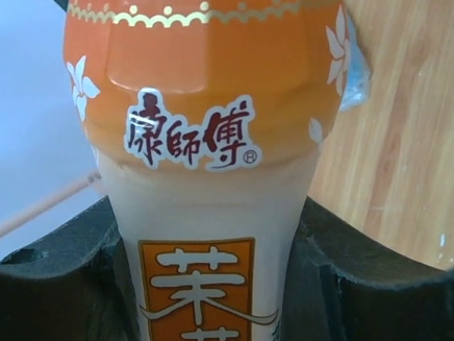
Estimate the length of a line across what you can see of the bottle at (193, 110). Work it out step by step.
Actual size ≈ 4.5 cm
Edge pixels: (79, 110), (337, 110)
Apparent size = 337 - 79 = 258 px
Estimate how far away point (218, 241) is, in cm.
7.9
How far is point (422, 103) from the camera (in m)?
0.319
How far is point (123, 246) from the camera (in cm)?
8.3
